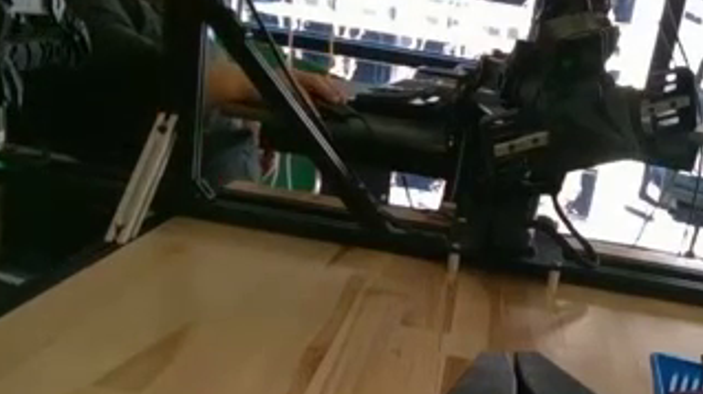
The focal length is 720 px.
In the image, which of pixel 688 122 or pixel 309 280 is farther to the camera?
pixel 309 280

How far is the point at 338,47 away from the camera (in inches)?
146.59

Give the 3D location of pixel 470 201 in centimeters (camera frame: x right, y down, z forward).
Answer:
(12.9, 0.5, 75.9)

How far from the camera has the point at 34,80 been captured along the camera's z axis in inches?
41.26

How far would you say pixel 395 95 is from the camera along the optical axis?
4.215ft

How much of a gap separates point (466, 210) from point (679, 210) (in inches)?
96.14

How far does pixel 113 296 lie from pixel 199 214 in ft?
0.741

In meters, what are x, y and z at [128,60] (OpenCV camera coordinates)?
(-0.309, -0.191, 1.088)

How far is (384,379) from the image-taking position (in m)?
0.496

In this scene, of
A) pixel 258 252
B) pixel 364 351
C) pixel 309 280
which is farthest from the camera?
pixel 258 252

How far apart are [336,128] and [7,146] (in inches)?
17.38

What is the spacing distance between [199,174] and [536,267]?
0.377 metres

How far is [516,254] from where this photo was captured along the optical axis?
740mm

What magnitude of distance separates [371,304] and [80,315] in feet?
0.743

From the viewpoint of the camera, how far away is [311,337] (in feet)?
1.798

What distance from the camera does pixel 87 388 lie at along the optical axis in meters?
0.451

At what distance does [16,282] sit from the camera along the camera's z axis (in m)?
0.606

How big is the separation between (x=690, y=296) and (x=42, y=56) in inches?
33.40

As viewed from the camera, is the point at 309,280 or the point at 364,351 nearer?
the point at 364,351

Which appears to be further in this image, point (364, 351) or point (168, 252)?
point (168, 252)

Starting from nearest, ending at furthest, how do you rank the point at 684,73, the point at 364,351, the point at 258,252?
the point at 364,351, the point at 684,73, the point at 258,252

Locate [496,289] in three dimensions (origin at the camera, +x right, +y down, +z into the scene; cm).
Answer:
(14.5, 9.2, 69.3)

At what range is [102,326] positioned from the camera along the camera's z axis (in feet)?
1.745
